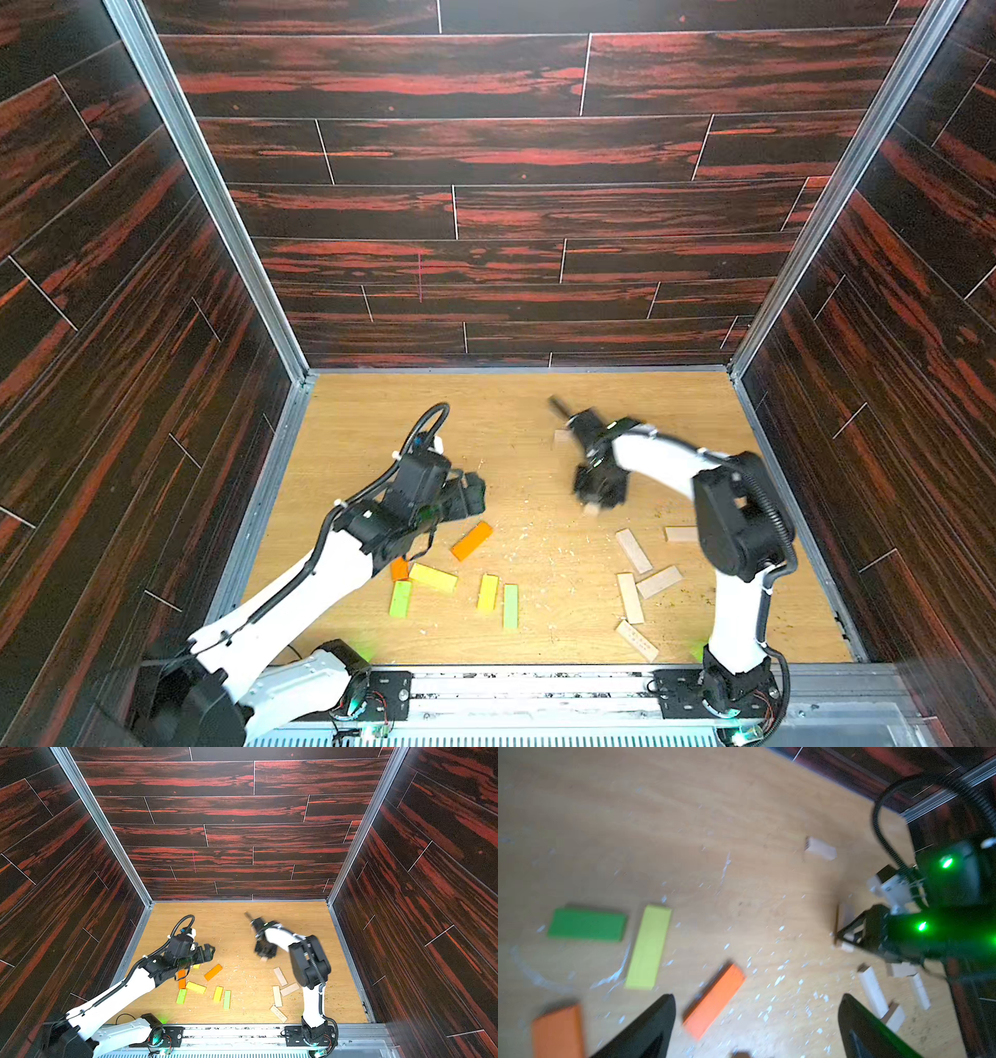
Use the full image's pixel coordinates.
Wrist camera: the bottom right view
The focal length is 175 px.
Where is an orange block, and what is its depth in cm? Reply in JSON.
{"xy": [714, 1003], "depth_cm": 22.6}
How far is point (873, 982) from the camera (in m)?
0.360
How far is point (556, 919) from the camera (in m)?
0.182
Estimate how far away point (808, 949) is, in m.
0.325
